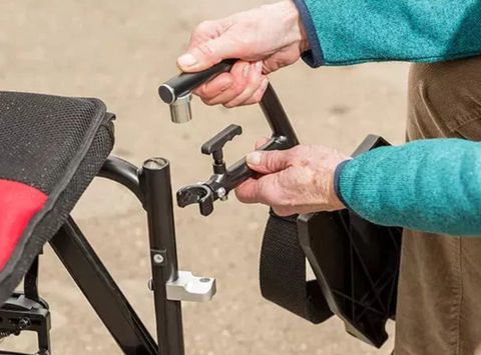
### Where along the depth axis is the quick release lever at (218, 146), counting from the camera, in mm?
1205 mm

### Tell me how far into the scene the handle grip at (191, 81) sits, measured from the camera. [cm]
117.2 cm

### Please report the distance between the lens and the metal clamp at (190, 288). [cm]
117.7 cm

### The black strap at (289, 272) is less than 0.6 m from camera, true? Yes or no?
no

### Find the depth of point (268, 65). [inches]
52.0 in

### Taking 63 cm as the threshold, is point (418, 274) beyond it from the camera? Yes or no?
yes

